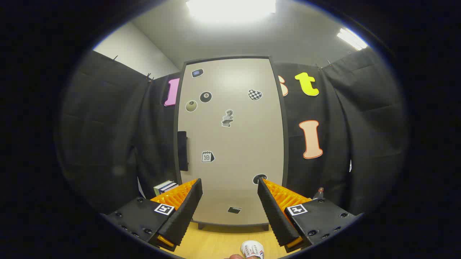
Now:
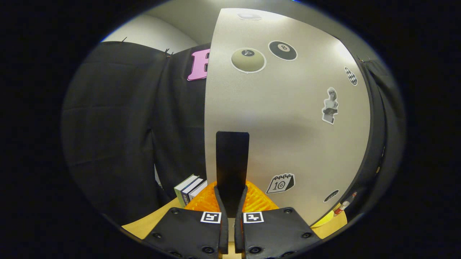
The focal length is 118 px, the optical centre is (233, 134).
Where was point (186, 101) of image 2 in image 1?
[163, 122]
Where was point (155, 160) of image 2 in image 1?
[137, 173]
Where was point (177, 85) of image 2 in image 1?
[156, 109]
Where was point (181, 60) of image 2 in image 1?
[160, 87]
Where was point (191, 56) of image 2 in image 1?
[168, 84]
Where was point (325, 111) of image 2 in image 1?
[223, 122]
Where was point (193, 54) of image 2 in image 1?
[169, 81]
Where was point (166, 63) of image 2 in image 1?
[148, 87]
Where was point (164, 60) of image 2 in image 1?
[146, 84]
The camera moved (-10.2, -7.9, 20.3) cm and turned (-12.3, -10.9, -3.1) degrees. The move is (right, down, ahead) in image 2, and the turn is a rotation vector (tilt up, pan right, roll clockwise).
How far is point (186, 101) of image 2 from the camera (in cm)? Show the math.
Same point in image 1: (163, 122)
Lens distortion: too large to triangulate
Depth by eye ≈ 75.0 cm
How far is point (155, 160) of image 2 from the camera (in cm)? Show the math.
Same point in image 1: (137, 173)
Lens distortion: too large to triangulate
Depth by eye ≈ 82.7 cm
